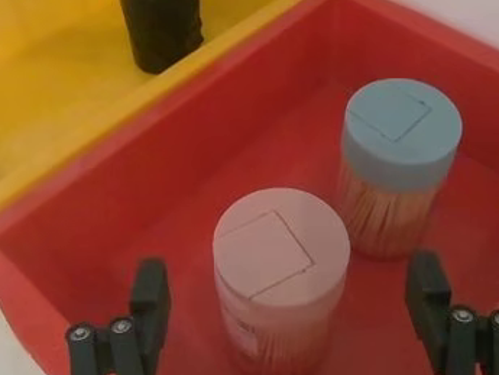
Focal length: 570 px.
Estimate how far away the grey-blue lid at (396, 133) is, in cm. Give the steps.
Physical span ≈ 4.8 cm
Edge pixels: (345, 116), (455, 153)
Apparent span = √((455 - 345)² + (153 - 116)²) = 116 px
Distance from the camera = focal length × physical span / apparent span = 570 × 4.8 / 116 = 23.6 cm
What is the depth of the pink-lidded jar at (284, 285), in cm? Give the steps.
Physical span ≈ 4.5 cm
Edge pixels: (216, 285), (343, 285)
Apparent span = 343 - 216 = 127 px
Distance from the camera = focal length × physical span / apparent span = 570 × 4.5 / 127 = 20.2 cm
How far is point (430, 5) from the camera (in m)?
0.327
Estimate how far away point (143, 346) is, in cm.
14.5
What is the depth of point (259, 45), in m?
0.304
